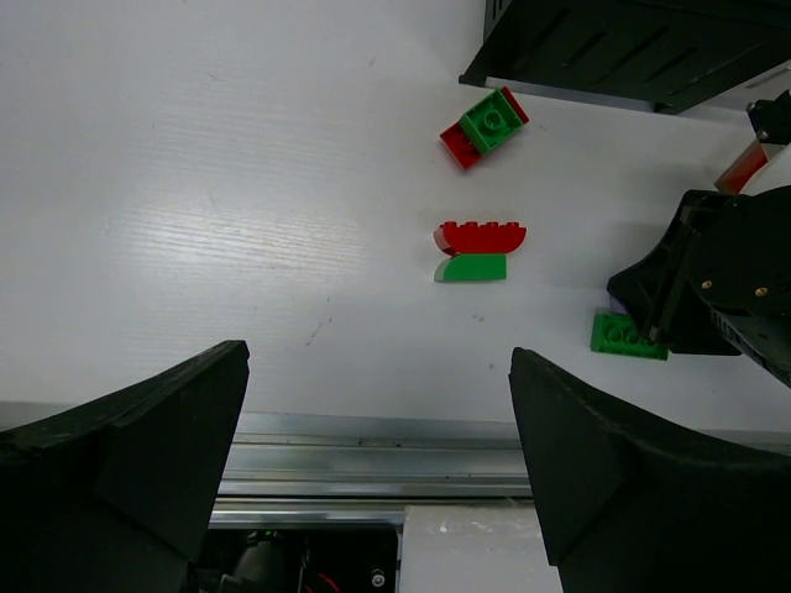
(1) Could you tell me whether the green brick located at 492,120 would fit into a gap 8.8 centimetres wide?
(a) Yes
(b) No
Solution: a
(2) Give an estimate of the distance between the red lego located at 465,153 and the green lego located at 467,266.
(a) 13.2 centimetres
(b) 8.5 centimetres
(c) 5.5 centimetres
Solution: b
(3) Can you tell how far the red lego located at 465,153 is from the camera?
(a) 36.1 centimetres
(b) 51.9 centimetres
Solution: a
